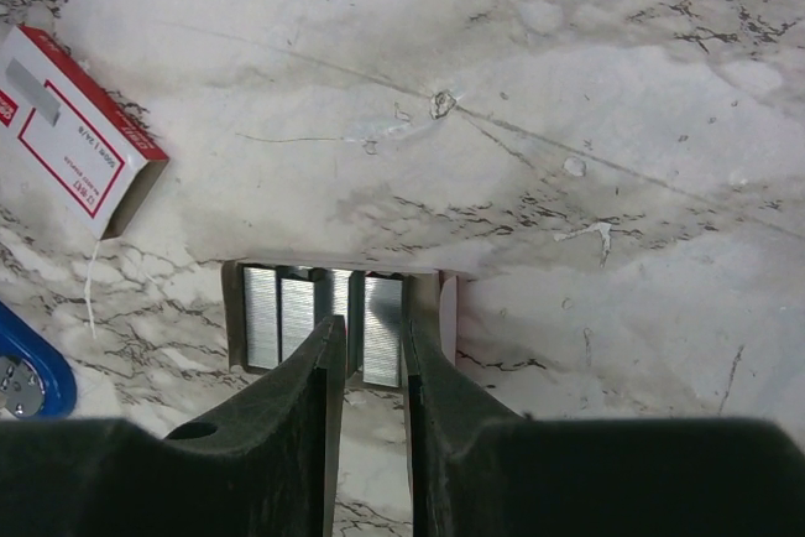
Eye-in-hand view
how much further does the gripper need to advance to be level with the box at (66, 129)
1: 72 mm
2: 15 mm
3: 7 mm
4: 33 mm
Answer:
1: 72 mm
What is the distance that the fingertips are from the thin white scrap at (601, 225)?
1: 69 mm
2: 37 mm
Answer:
1: 69 mm
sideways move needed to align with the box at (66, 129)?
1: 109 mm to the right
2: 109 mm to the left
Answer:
2: 109 mm to the left
